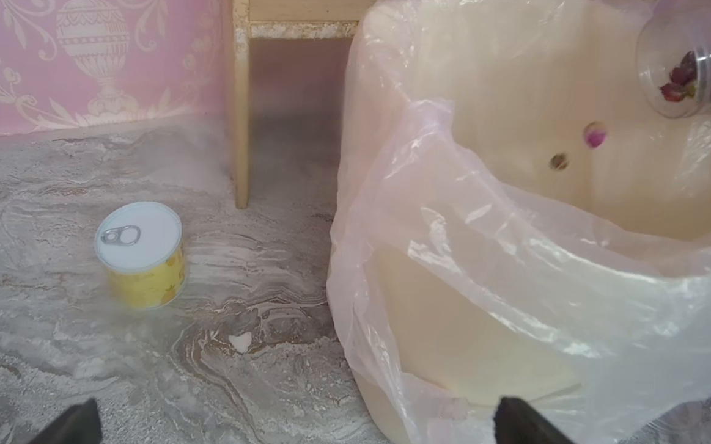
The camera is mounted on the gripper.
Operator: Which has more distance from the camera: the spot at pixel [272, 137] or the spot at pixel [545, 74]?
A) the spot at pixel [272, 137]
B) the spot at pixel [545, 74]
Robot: A)
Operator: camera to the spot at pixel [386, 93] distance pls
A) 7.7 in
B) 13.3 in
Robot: A)
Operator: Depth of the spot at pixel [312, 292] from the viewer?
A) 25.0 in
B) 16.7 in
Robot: B)
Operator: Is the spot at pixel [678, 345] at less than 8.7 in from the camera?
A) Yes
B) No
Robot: A)
